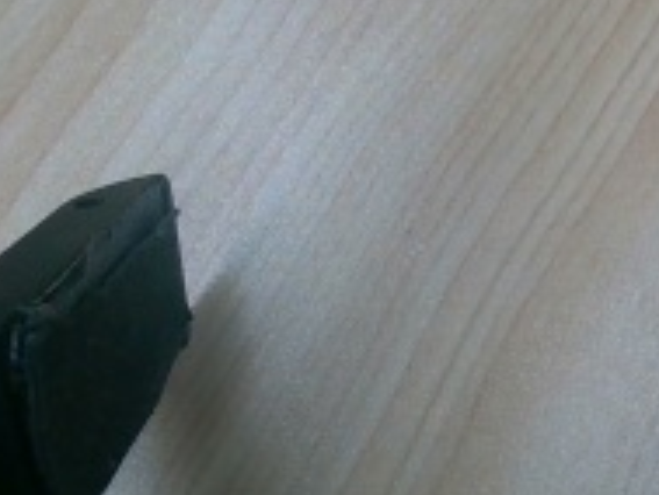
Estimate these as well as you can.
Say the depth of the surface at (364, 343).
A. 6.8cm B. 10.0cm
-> B
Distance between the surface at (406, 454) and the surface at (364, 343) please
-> 1.5cm
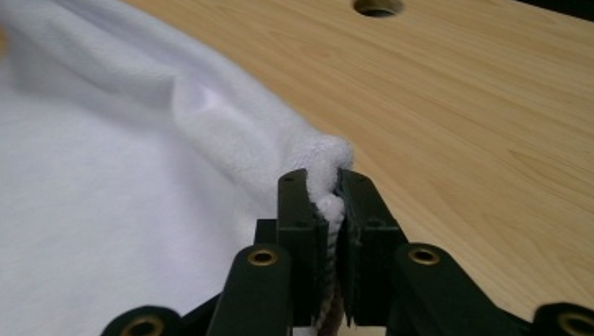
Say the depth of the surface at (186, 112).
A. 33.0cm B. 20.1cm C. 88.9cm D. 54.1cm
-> B
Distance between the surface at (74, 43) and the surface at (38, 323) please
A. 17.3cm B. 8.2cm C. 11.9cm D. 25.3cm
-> A
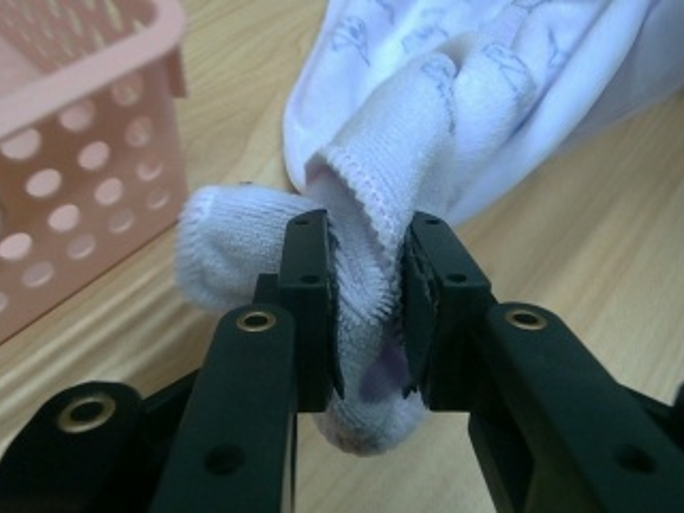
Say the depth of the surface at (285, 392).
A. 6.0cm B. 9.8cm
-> A
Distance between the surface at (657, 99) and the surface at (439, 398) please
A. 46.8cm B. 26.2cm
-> B
